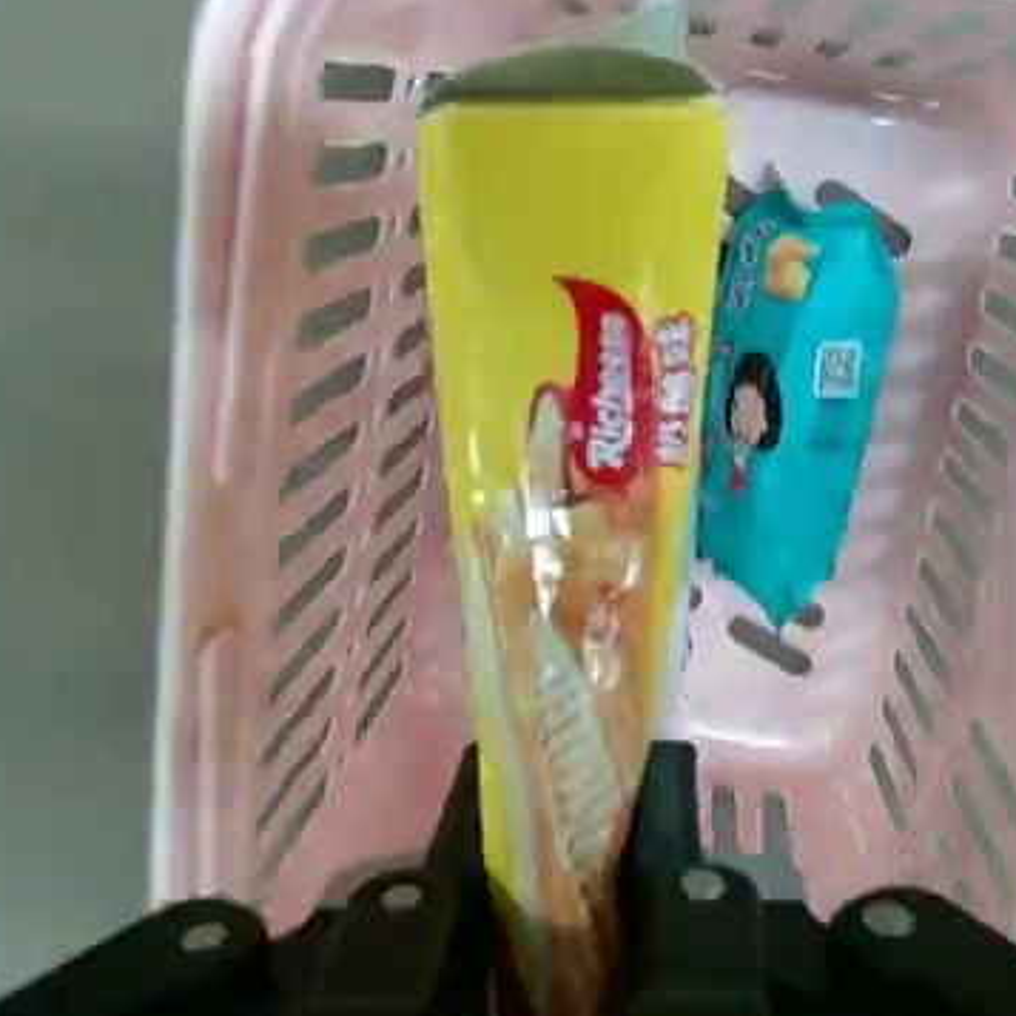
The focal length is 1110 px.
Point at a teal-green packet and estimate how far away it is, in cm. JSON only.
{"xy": [792, 399], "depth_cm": 29.8}
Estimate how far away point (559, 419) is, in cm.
11.5
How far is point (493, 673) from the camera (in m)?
0.12
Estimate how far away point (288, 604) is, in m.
0.24
